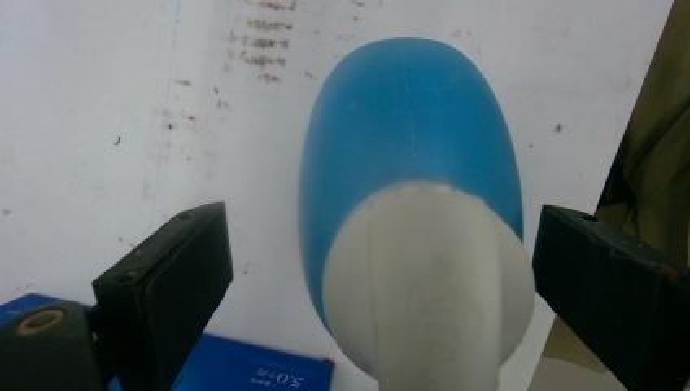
Query: I'm checking: the white cap at x=427, y=276 further than 4.2 inches from the camera? Yes or no?
Result: No.
Query: What's the camera depth reading for point x=17, y=245?
Result: 10.6 inches.
Query: Estimate the distance between the camera and point x=91, y=207.
Result: 10.2 inches.
